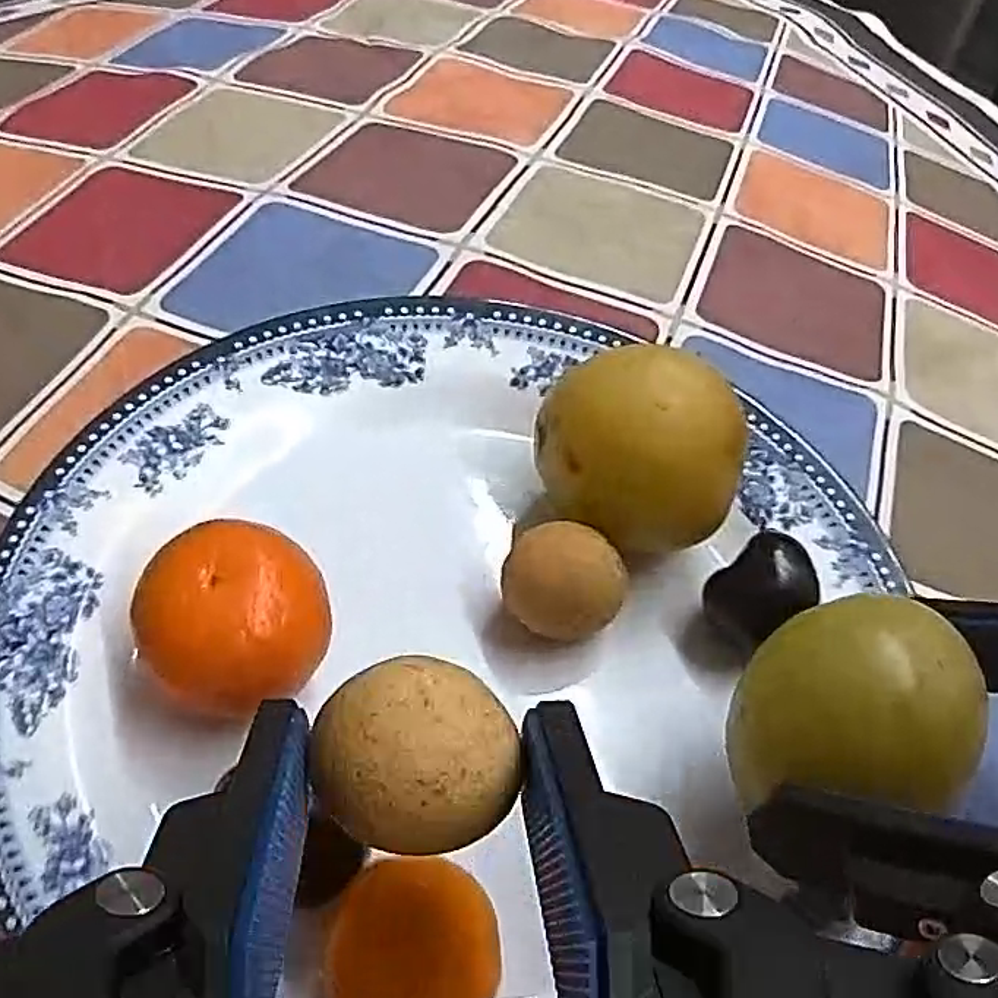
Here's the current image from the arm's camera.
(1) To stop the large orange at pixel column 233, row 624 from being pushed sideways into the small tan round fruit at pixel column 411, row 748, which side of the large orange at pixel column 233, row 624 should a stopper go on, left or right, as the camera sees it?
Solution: right
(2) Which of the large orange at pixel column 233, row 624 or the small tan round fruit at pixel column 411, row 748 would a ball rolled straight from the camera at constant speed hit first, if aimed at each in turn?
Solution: the small tan round fruit
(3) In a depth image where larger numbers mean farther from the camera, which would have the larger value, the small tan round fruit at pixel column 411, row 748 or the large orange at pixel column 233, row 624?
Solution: the large orange
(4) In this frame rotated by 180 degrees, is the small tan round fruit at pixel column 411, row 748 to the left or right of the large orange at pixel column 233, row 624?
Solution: left
